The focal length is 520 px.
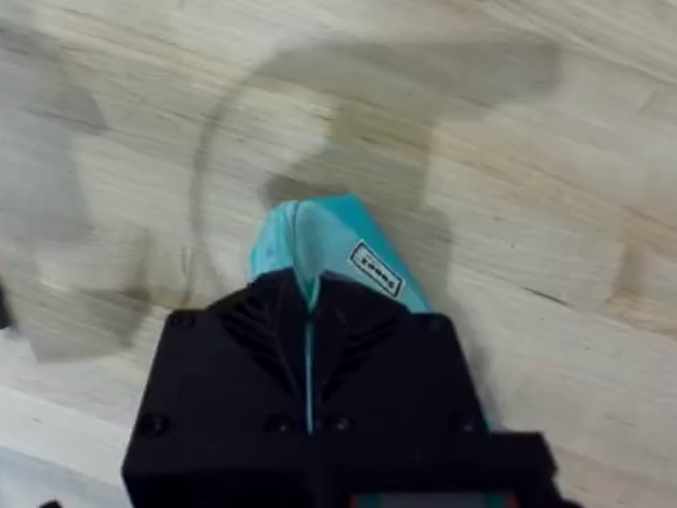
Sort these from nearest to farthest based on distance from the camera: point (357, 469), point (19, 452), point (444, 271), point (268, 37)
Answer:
point (357, 469)
point (268, 37)
point (444, 271)
point (19, 452)

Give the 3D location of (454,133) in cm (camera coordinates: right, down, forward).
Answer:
(6.7, -7.0, 30.4)

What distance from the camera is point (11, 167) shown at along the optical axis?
304 millimetres

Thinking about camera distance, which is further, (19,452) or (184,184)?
(19,452)

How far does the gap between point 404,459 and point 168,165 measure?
24.4cm

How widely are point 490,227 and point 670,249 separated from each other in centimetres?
10.7

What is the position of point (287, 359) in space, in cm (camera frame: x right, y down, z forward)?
(-1.5, 3.0, 14.8)

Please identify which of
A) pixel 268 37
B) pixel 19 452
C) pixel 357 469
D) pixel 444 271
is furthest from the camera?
pixel 19 452

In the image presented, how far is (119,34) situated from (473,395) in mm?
275

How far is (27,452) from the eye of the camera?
34.7cm

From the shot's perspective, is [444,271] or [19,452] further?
[19,452]

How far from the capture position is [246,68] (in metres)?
0.294

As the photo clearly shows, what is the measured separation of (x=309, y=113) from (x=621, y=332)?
0.234 metres

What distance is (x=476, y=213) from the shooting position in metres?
0.314

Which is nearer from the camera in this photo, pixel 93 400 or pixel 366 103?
pixel 366 103

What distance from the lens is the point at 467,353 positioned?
33.4 centimetres

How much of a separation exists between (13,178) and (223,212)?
0.132 meters

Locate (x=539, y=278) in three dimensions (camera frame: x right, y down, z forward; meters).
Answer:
(0.122, 0.015, 0.324)

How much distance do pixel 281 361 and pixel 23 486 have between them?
1.053 ft

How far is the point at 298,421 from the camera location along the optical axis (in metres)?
0.126

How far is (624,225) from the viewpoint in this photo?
0.317 metres

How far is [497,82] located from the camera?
29.8 cm

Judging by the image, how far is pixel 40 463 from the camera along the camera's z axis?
349mm
